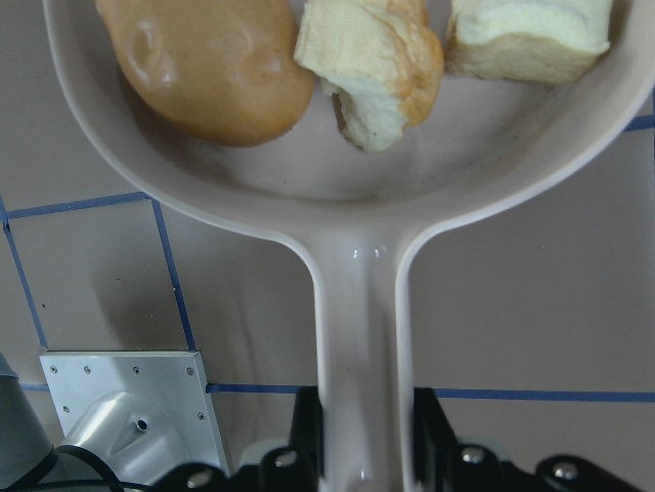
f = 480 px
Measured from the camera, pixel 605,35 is 174 mm away.
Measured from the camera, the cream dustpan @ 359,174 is 210 mm away.
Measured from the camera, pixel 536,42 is 179 mm away.
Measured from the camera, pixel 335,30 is 180 mm away.
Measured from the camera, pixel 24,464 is 449 mm away.
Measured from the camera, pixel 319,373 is 154 mm away.
